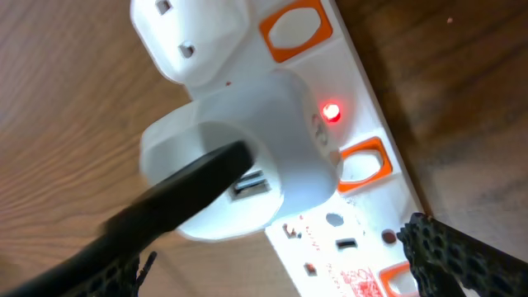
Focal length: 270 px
Q: Relative to the gripper, where exactly is the white adapter at (261, 112): left/right, above/below, ahead/behind? No need to be exact. Don't use digits.
A: Zero centimetres right, five centimetres up, zero centimetres back
